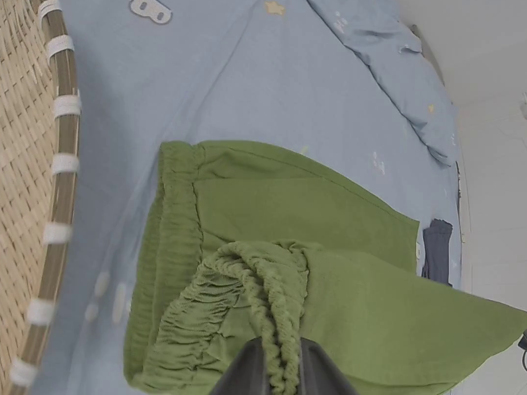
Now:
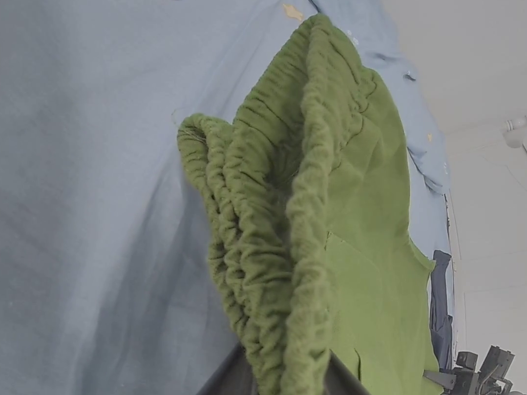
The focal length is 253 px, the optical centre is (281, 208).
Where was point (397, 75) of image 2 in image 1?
[391, 50]
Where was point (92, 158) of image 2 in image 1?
[117, 143]
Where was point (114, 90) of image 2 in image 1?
[127, 101]
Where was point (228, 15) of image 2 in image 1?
[207, 27]
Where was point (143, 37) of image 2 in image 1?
[143, 61]
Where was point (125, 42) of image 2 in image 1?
[131, 67]
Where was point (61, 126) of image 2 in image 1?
[98, 126]
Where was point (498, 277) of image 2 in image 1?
[507, 250]
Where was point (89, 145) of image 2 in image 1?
[115, 136]
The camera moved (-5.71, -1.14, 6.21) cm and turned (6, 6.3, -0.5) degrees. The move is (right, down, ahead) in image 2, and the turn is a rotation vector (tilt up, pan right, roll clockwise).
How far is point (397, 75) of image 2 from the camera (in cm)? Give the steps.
In image 1: (391, 50)
Lens distortion: too large to triangulate
Depth by eye: about 48.3 cm
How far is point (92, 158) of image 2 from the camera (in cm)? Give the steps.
In image 1: (117, 143)
Lens distortion: too large to triangulate
Depth by eye: about 8.4 cm
